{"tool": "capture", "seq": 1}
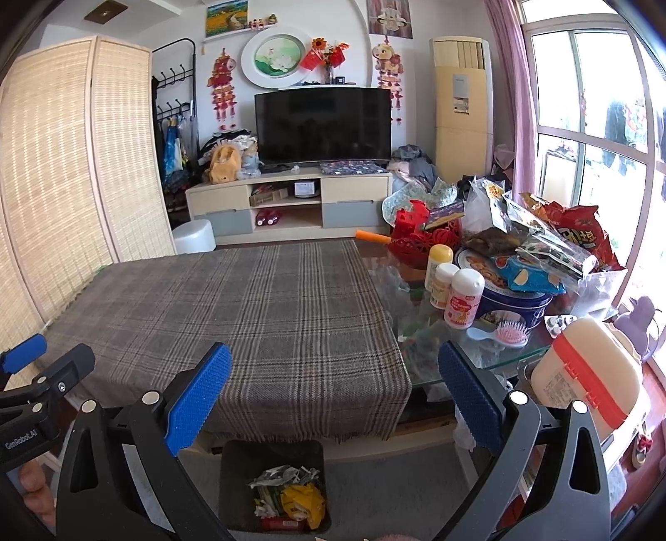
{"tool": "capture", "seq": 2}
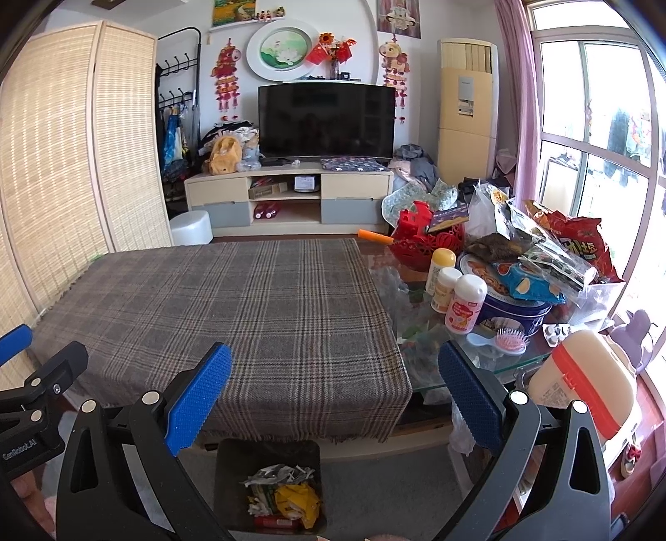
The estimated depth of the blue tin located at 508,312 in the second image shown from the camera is 39.5 centimeters.
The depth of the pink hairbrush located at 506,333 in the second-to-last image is 38.1 centimeters.
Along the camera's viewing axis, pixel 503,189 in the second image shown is 149.9 centimeters out.
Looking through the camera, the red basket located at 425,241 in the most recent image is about 55.8 centimeters away.
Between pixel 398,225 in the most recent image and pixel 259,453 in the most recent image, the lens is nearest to pixel 259,453 in the most recent image.
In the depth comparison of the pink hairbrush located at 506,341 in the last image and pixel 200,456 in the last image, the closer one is the pink hairbrush located at 506,341 in the last image.
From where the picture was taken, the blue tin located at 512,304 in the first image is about 39.4 centimeters away.
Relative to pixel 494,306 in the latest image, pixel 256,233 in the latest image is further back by 137.3 centimeters.
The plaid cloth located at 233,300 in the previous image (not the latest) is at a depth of 53.9 centimeters.
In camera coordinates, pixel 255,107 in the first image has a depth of 165.8 centimeters.
